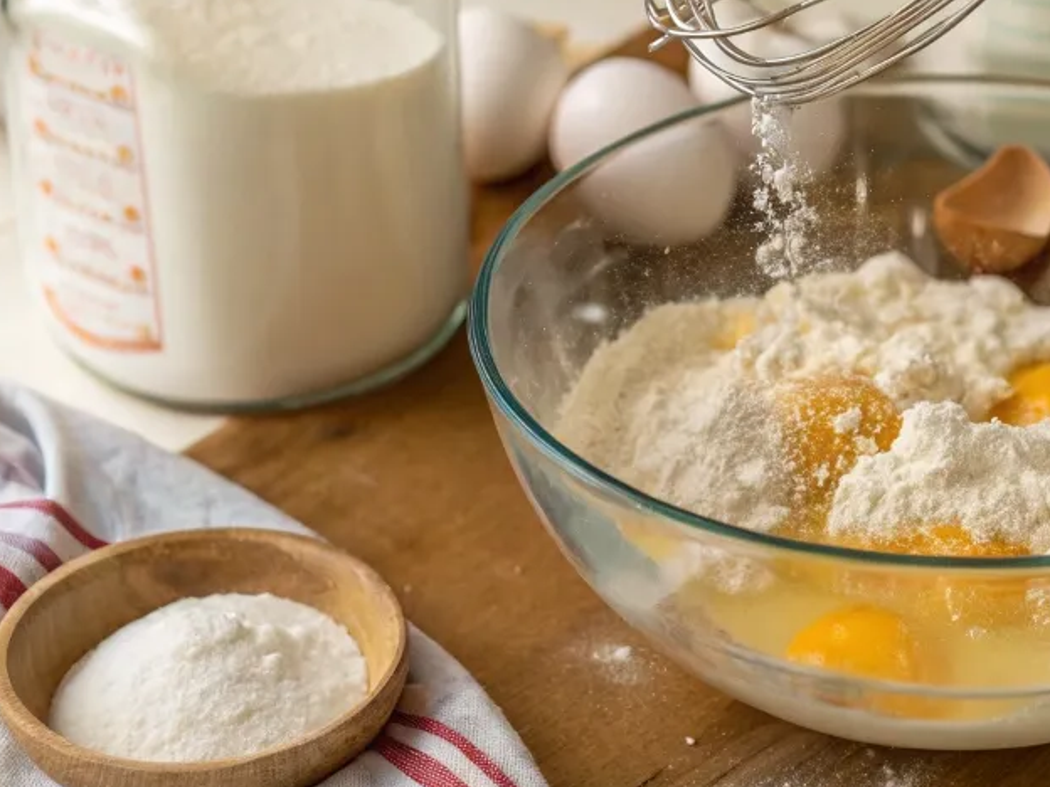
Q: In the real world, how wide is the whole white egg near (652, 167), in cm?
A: 4.1 cm
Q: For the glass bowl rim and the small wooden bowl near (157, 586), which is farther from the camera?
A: the small wooden bowl
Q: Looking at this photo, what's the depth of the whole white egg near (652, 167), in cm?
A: 78.3 cm
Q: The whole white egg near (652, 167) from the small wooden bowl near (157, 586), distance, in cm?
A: 17.5 cm
